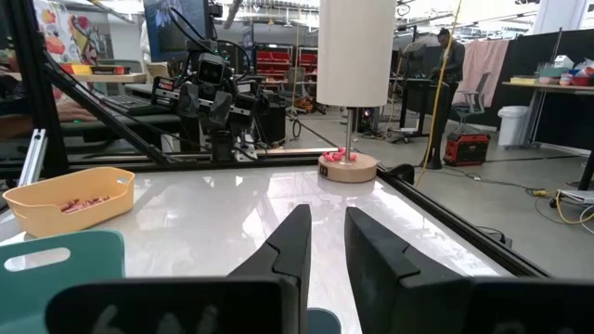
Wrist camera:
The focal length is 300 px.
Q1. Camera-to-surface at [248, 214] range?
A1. 53.7cm

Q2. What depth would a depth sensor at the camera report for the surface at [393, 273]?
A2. 6.2cm

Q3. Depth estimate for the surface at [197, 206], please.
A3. 56.3cm

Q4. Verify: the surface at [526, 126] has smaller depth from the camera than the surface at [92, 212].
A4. Nope

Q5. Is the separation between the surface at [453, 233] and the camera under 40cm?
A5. Nope

